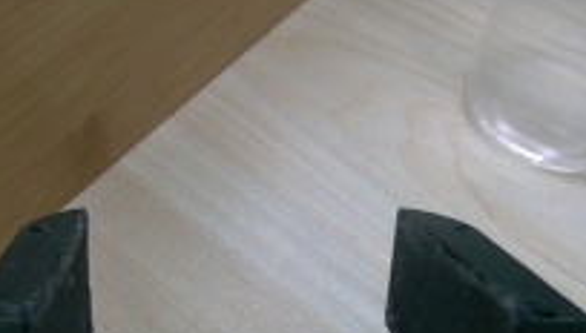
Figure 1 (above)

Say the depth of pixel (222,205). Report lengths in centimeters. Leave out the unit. 16.3
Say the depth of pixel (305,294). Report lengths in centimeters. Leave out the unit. 15.2
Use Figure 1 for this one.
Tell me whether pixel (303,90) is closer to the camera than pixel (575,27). no
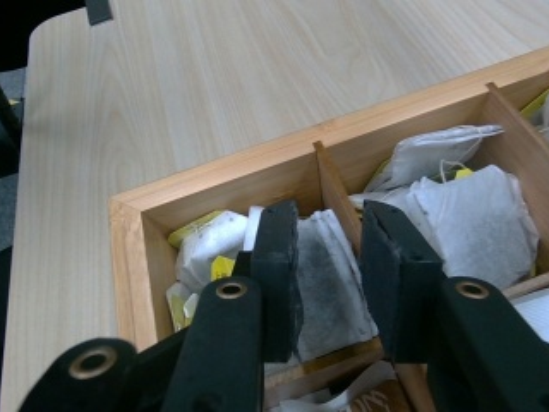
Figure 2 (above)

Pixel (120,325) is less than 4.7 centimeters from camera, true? no
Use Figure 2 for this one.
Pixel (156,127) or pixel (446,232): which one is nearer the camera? pixel (446,232)
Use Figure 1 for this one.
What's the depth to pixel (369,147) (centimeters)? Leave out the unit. 17.9
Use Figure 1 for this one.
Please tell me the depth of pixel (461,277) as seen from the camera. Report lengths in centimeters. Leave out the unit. 8.2
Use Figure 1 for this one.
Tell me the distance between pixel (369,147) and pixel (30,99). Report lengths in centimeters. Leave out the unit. 9.3
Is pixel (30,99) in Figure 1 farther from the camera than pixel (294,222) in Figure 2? yes
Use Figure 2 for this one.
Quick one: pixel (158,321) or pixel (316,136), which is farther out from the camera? pixel (316,136)
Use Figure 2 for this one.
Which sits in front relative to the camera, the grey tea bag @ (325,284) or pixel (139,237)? grey tea bag @ (325,284)
